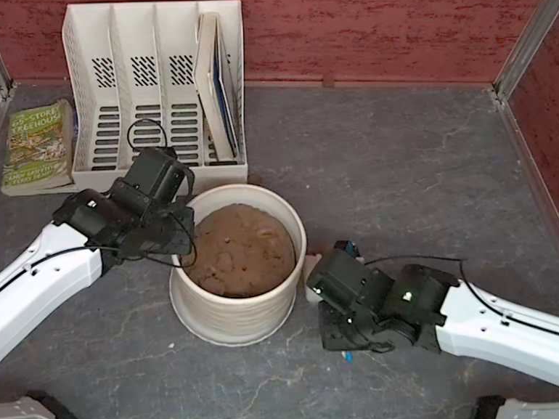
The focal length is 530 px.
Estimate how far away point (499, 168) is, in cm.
109.9
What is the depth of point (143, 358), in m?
0.849
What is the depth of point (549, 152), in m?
1.115
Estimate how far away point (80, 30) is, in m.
1.032
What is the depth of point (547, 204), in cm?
110.2
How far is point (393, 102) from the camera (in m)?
1.214
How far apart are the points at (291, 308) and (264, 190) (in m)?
0.207
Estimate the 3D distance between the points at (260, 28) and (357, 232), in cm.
47.5
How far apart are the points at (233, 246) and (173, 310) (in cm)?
15.2
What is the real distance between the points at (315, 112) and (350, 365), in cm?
54.3
